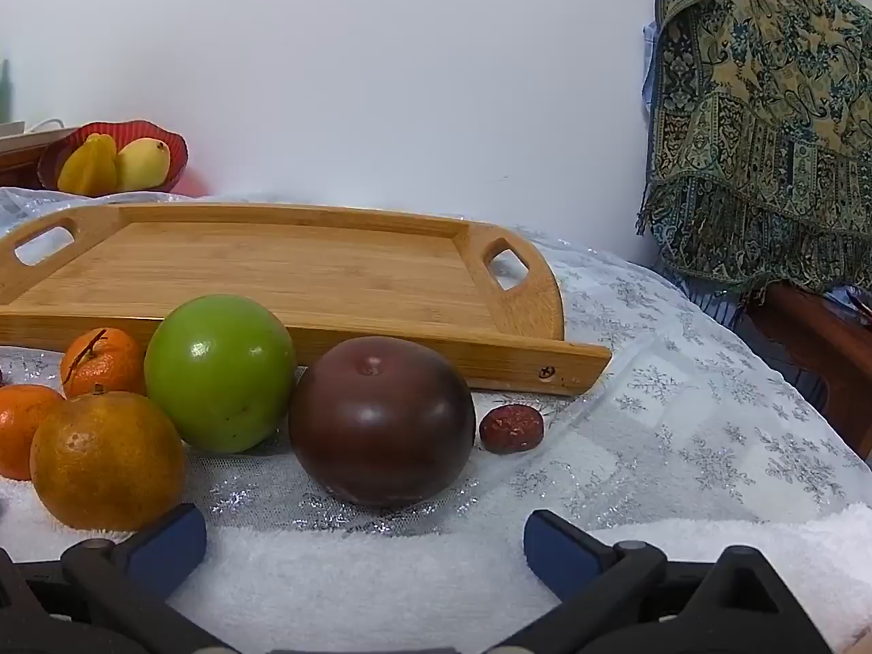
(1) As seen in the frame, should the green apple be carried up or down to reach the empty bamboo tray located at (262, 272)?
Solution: up
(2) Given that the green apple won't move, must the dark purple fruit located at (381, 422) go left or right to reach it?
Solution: left
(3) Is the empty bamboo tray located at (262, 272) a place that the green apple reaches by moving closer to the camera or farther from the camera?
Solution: farther
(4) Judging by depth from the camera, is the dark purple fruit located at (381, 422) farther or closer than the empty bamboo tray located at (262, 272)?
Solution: closer
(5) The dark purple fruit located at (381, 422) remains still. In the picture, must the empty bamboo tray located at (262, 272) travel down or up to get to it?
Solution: down
